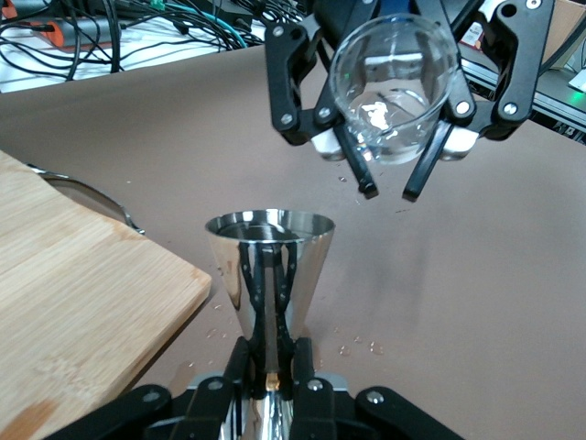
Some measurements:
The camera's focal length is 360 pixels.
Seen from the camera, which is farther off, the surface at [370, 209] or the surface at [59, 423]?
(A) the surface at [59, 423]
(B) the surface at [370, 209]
(B)
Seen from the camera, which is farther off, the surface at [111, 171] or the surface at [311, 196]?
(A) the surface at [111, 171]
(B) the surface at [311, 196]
(B)
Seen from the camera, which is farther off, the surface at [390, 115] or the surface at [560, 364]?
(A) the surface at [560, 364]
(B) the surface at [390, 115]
(A)
